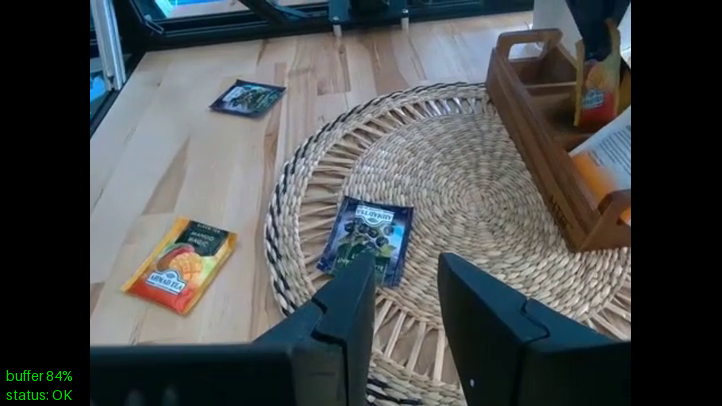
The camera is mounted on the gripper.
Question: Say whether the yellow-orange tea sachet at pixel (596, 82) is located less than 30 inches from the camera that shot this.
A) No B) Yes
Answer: B) Yes

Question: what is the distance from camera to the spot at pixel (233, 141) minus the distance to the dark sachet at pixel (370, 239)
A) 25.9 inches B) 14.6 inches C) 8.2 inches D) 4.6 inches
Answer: D) 4.6 inches

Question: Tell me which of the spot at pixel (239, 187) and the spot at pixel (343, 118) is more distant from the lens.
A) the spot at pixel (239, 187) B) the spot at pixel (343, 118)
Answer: B) the spot at pixel (343, 118)

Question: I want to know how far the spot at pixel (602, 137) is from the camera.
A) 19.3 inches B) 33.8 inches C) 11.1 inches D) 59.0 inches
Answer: C) 11.1 inches

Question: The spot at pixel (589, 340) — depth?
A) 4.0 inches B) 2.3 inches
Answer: B) 2.3 inches

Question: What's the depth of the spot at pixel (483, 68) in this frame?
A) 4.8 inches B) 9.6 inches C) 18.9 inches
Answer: C) 18.9 inches

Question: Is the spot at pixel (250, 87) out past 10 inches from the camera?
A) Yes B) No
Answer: A) Yes

